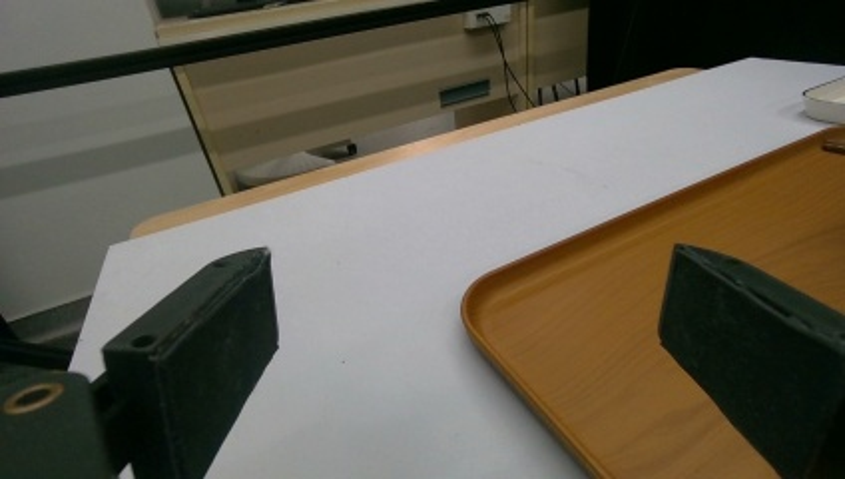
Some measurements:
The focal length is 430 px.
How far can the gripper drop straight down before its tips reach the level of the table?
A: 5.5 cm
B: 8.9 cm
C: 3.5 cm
B
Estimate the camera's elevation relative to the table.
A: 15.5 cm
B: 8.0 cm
A
